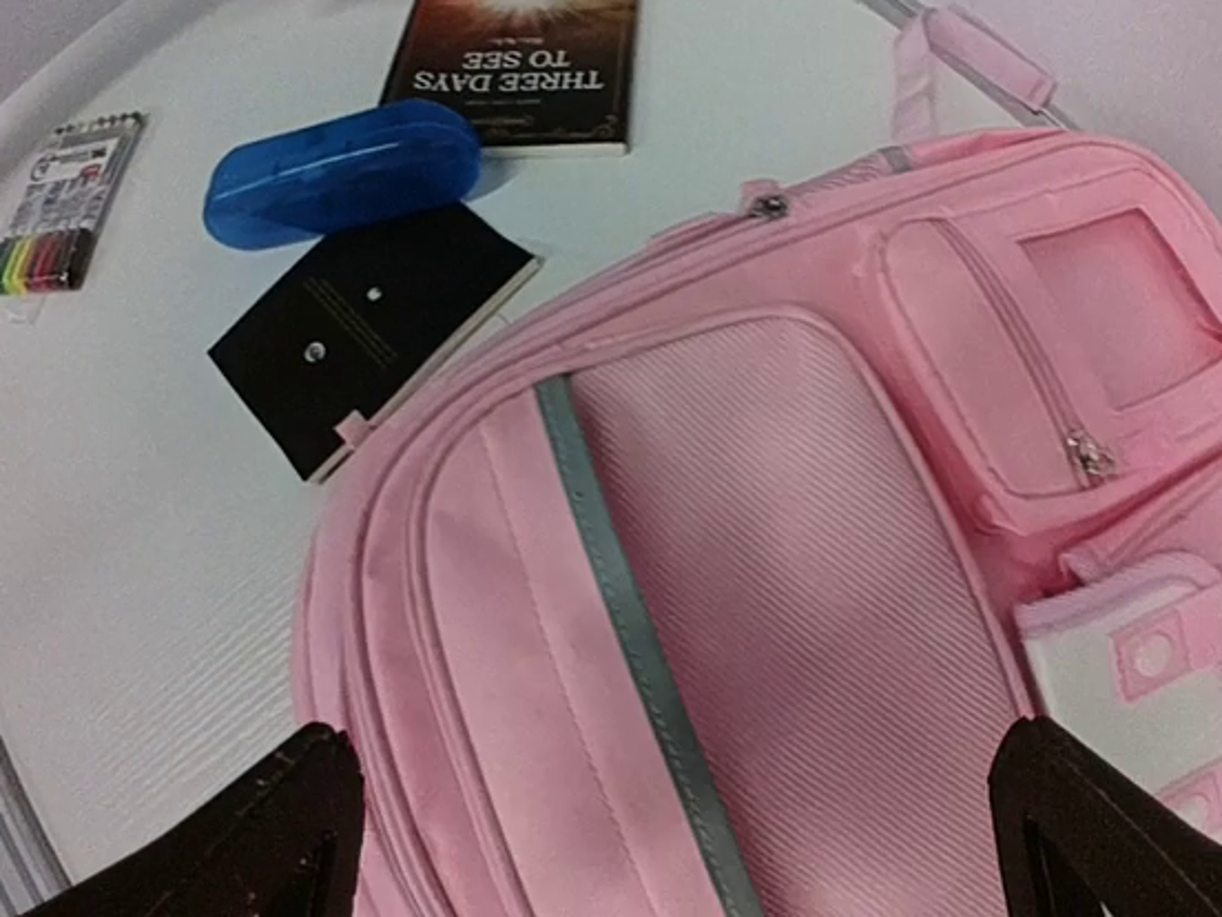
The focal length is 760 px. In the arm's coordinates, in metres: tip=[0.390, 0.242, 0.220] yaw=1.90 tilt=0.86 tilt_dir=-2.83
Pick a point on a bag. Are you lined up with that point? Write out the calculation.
Bag: at (928, 450)
Where the gripper would land if it went straight down: (686, 731)
Error right in the picture ≈ 0.070 m
Error up in the picture ≈ 0.076 m
Picture right, in the arm's axes = (cos(yaw), sin(yaw)) = (cos(1.90), sin(1.90)) = (-0.323, 0.946)
Picture up, in the arm's axes = (-sin(yaw), cos(yaw)) = (-0.946, -0.323)
Move = error right × picture right + error up × picture up = 0.070 × (-0.323, 0.946) + 0.076 × (-0.946, -0.323) = (-0.095, 0.042) m
New position = tip + move = (0.390, 0.242) + (-0.095, 0.042) = (0.295, 0.284) m
Distance to move = √((-0.095)² + 0.042²) = 0.104 m
Lined up (within 0.02 m)? 0.104 ≥ 0.02, so no
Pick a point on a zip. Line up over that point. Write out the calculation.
Zip: at (1090, 457)
Where the gripper would land if it went straight down: (686, 731)
Error right in the picture ≈ 0.121 m
Error up in the picture ≈ 0.070 m
Picture right, in the arm's axes = (cos(yaw), sin(yaw)) = (cos(1.90), sin(1.90)) = (-0.323, 0.946)
Picture up, in the arm's axes = (-sin(yaw), cos(yaw)) = (-0.946, -0.323)
Move = error right × picture right + error up × picture up = 0.121 × (-0.323, 0.946) + 0.070 × (-0.946, -0.323) = (-0.105, 0.092) m
New position = tip + move = (0.390, 0.242) + (-0.105, 0.092) = (0.285, 0.334) m
Distance to move = √((-0.105)² + 0.092²) = 0.140 m
Lined up already (within 0.02 m)? 0.140 ≥ 0.02, so no
